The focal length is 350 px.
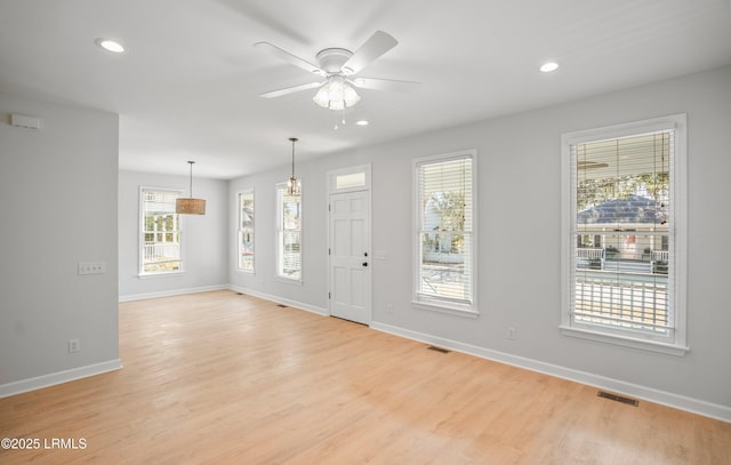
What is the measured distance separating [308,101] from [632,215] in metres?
3.23

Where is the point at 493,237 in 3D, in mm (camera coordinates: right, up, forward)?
(1483, -53, 4012)

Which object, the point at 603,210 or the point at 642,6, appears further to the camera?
the point at 603,210

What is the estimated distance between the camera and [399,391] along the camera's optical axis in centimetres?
323

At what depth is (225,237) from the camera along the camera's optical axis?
875 centimetres

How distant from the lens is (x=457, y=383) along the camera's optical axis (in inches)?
133

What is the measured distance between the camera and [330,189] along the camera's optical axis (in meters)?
6.03

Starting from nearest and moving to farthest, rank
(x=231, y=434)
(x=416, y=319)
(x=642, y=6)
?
(x=642, y=6), (x=231, y=434), (x=416, y=319)

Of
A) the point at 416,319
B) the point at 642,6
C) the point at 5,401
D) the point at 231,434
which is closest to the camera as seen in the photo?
the point at 642,6

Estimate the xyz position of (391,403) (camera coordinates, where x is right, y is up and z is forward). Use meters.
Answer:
(0.22, -1.48, 3.00)

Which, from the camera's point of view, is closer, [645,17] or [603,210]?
[645,17]

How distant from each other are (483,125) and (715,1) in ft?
7.14

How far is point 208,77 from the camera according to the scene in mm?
2920

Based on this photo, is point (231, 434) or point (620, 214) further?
point (620, 214)

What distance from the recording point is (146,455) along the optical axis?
90.2 inches

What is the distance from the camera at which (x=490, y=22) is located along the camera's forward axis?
2.17 meters

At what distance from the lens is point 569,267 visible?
3467 millimetres

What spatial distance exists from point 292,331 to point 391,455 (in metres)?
3.06

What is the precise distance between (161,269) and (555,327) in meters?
7.76

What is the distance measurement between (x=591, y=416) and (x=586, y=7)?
294cm

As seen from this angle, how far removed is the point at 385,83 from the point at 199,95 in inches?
76.1

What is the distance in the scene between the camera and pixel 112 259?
3.77 metres

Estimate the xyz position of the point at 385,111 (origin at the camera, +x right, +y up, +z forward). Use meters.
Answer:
(0.22, 1.32, 3.80)
